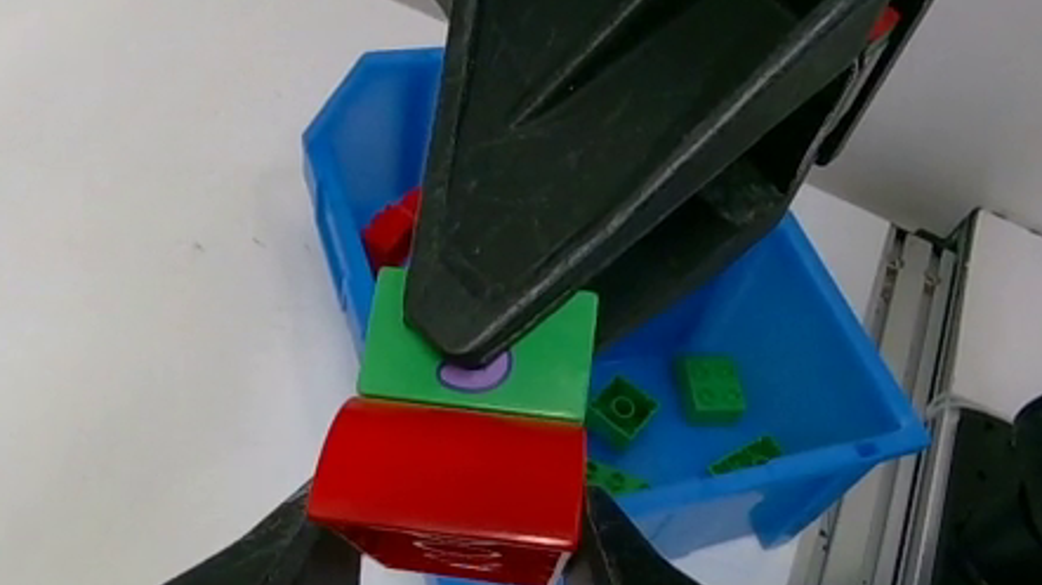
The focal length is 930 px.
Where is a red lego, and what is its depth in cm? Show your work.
Pixel: (453, 494)
Edges: (316, 474), (580, 511)
Size in the image = sqrt((580 - 316)^2 + (511 - 474)^2) = 267 px
Real size ≈ 3.4 cm
Distance = focal length * real size / size in the image = 930 * 3.4 / 267 = 11.8 cm
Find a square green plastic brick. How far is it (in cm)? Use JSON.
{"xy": [536, 378], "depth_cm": 12.7}
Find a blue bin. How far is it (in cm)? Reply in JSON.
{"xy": [819, 388], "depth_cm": 49.3}
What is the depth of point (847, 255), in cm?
66.2
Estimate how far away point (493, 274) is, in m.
0.125
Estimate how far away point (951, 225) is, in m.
0.723
